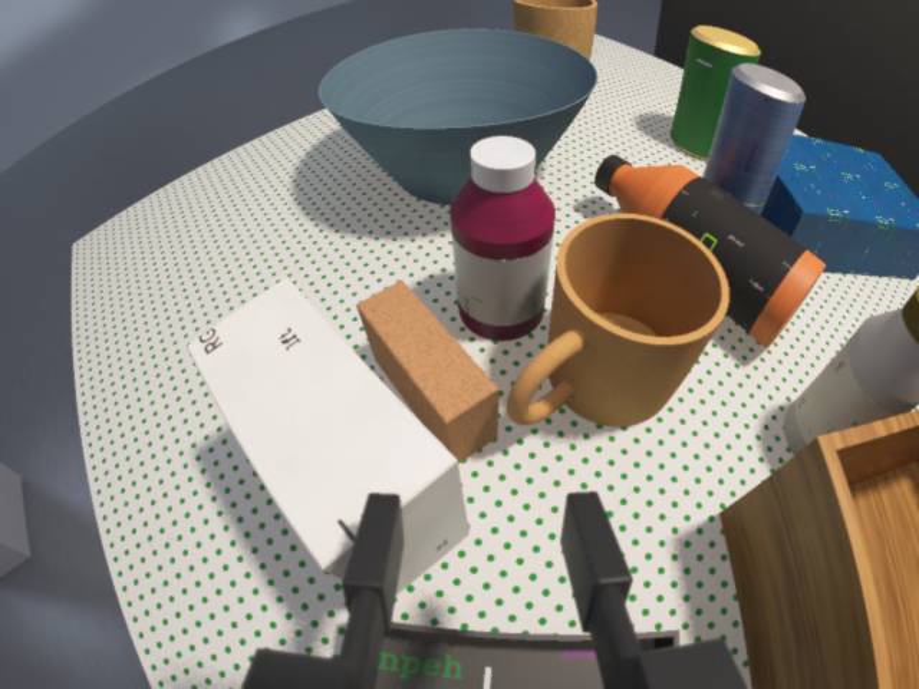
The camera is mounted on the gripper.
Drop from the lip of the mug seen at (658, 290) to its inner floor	0.073 metres
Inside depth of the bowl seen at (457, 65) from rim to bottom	0.090 metres
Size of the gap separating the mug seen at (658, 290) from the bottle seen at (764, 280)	0.034 metres
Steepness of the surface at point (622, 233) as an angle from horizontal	90°
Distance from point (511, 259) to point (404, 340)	0.065 metres
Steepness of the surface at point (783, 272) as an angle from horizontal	33°
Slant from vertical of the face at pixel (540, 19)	1°
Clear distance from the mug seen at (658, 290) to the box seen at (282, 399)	0.043 metres
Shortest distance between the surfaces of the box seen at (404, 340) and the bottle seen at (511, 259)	0.030 metres
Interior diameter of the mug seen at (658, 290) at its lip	0.075 metres
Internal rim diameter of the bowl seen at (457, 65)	0.210 metres
